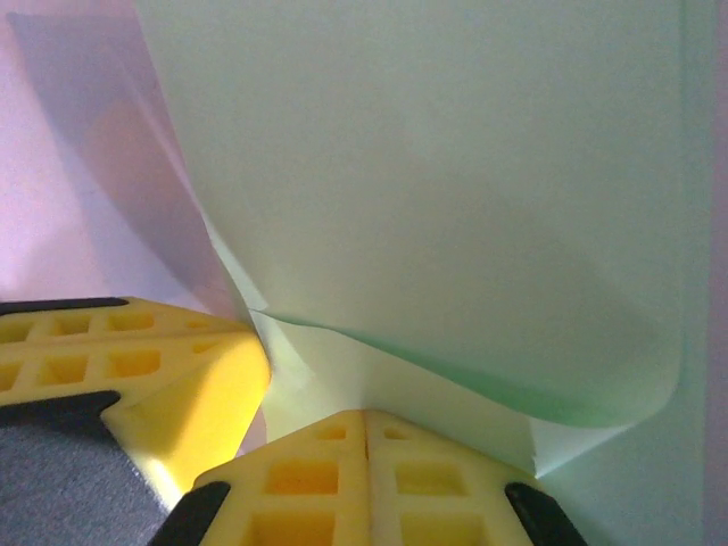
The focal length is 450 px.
Q: So how far away from us is the surface at (176, 85) in this picture? A rough figure will do.
A: 10cm
Q: What is the distance between the camera and the surface at (49, 387)? A rough figure will do.
A: 8cm
Q: Need to know the nearer one: the surface at (327, 90) or the surface at (112, 79).
A: the surface at (327, 90)
Q: How far is the surface at (49, 387) from the surface at (333, 124)? A rough figure will do.
A: 7cm
Q: In this image, is the surface at (506, 300) over 4cm away from the camera? Answer yes or no.
A: yes
